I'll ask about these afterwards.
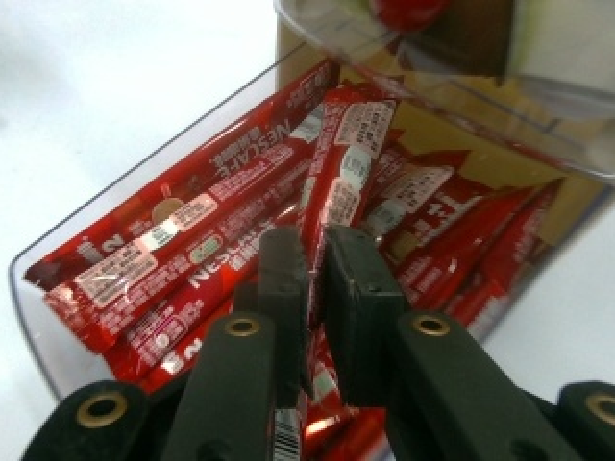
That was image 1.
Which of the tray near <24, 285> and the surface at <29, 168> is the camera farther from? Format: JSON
{"result": "surface at <29, 168>"}
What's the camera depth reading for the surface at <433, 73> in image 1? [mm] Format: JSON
{"result_mm": 121}
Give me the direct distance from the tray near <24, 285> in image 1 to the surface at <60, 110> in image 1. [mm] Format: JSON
{"result_mm": 179}
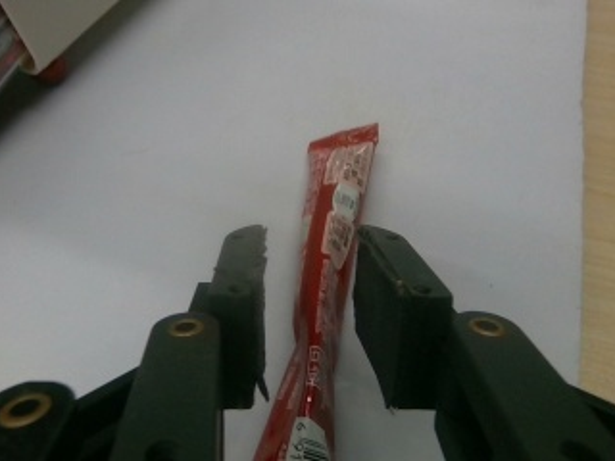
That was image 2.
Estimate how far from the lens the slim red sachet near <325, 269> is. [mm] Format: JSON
{"result_mm": 117}
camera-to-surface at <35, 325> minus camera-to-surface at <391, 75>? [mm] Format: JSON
{"result_mm": -67}
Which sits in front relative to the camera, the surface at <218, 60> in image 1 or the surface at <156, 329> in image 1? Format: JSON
{"result": "surface at <156, 329> in image 1"}
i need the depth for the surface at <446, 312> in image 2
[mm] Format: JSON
{"result_mm": 72}
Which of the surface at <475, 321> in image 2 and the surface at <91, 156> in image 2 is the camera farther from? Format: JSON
{"result": "surface at <91, 156> in image 2"}
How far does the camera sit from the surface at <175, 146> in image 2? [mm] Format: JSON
{"result_mm": 170}
